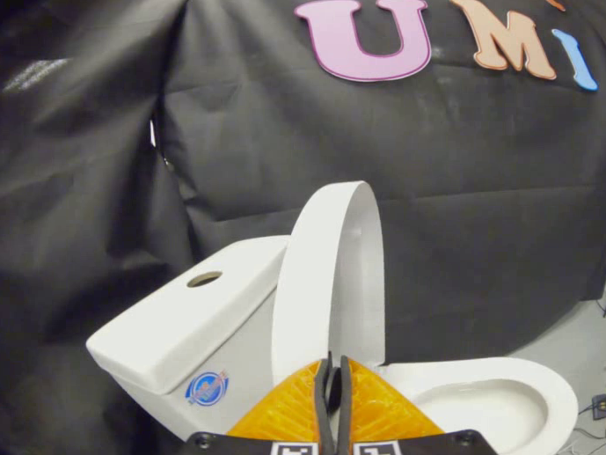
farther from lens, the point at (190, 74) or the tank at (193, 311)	the point at (190, 74)
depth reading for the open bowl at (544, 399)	10 in
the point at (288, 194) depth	25 in
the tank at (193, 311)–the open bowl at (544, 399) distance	21 in
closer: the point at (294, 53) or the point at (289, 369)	the point at (289, 369)
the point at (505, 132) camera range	22 in
